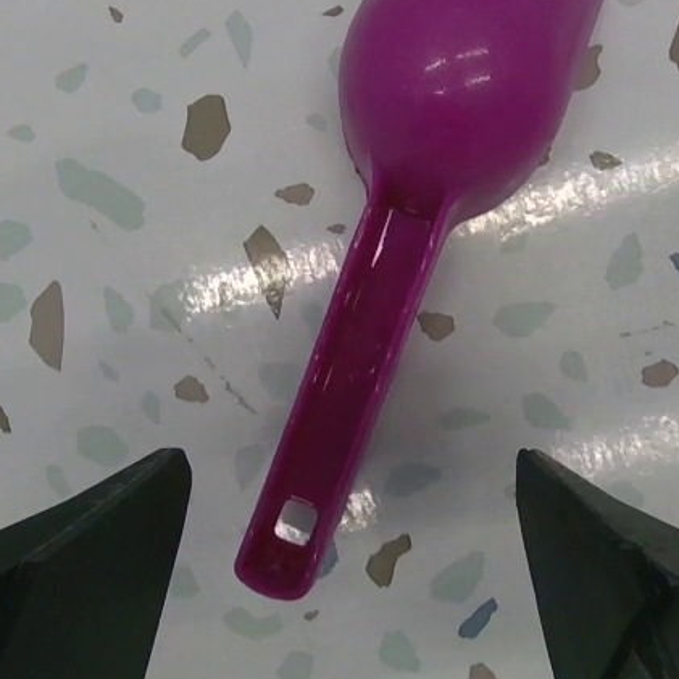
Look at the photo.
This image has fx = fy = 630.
- Distance from the jaw tips to the glossy purple plastic scoop along the approach axis?
- About 5.7 cm.
- How far do I need to slide sideways to line up with the glossy purple plastic scoop?
- Around 2.5 cm right.
